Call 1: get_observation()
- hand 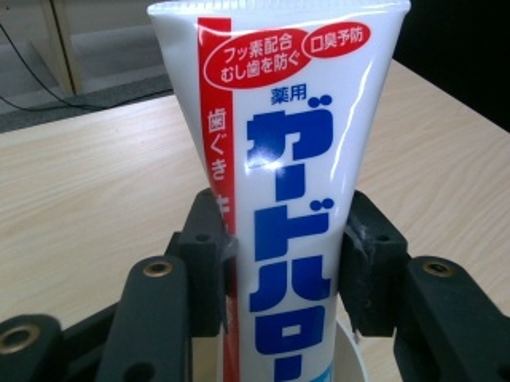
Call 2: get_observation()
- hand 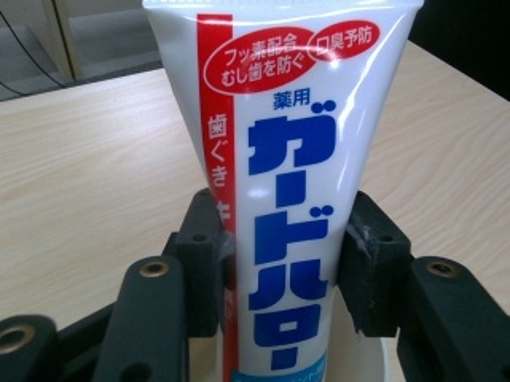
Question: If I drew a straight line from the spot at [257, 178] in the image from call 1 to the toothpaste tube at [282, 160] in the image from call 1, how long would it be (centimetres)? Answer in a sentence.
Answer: distance from the spot at [257, 178] in the image from call 1 to the toothpaste tube at [282, 160] in the image from call 1 is roughly 0.7 centimeters

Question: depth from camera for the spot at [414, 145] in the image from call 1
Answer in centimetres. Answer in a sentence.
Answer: The image puts the spot at [414, 145] in the image from call 1 at a depth of 38.9 centimeters.

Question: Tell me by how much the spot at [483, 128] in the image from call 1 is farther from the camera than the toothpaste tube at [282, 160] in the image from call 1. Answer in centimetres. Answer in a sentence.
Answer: The camera's distance to the spot at [483, 128] in the image from call 1 is greater than its distance to the toothpaste tube at [282, 160] in the image from call 1 by 36.0 centimeters.

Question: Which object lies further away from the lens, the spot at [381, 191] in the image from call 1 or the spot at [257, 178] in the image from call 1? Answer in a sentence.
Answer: Depth comparison of the spot at [381, 191] in the image from call 1 and the spot at [257, 178] in the image from call 1: the farther is the spot at [381, 191] in the image from call 1.

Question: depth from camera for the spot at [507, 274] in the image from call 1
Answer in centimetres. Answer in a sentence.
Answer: The spot at [507, 274] in the image from call 1 lies at roughly 28.9 centimeters from the camera.

